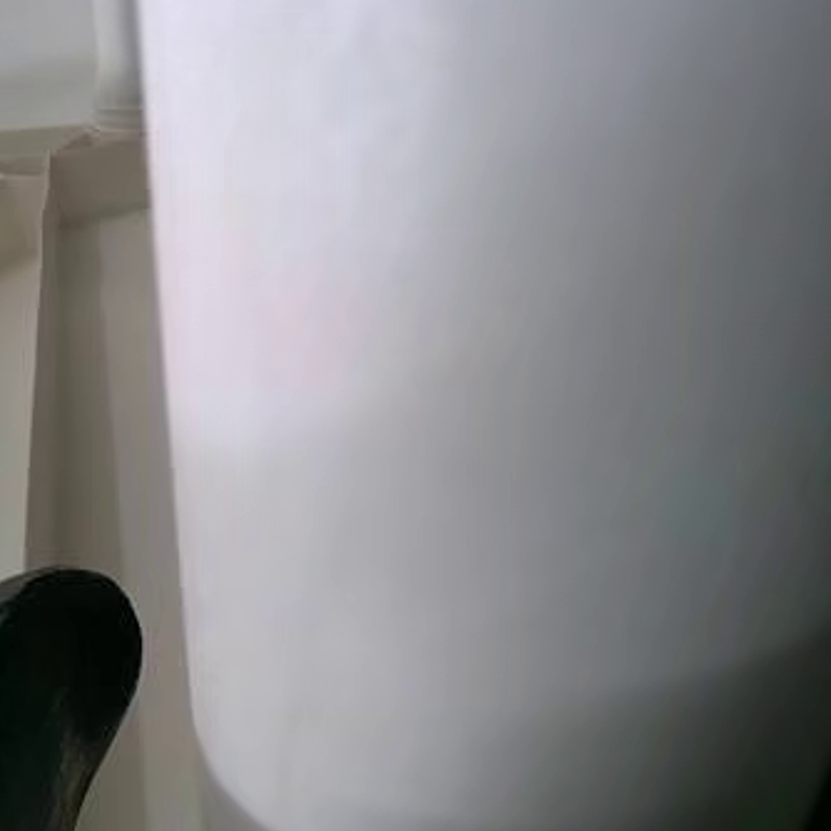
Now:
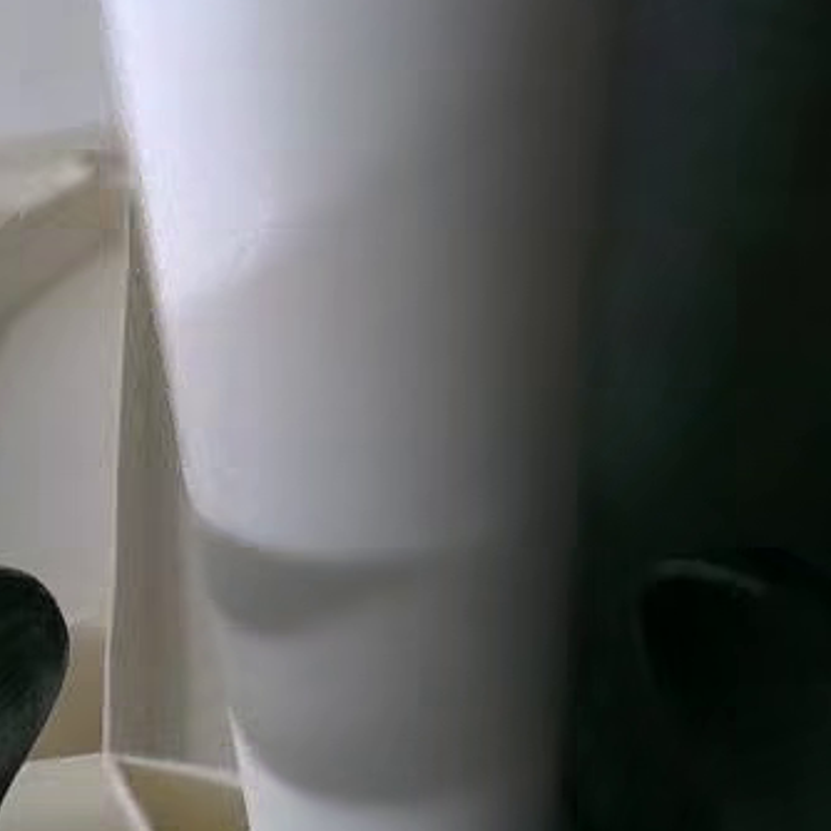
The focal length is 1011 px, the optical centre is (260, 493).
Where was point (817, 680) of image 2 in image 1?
on the gripper
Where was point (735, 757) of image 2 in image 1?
on the gripper
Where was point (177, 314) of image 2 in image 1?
moved
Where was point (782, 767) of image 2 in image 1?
on the gripper
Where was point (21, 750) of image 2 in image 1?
on the gripper
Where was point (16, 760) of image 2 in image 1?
on the gripper
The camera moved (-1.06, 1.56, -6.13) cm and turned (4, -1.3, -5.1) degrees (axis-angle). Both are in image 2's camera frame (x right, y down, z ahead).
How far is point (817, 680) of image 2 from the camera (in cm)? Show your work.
In image 1: it moves with the camera, so can't triangulate
Depth ≈ 7.6 cm
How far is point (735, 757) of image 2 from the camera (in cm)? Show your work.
In image 1: it moves with the camera, so can't triangulate
Depth ≈ 8.5 cm
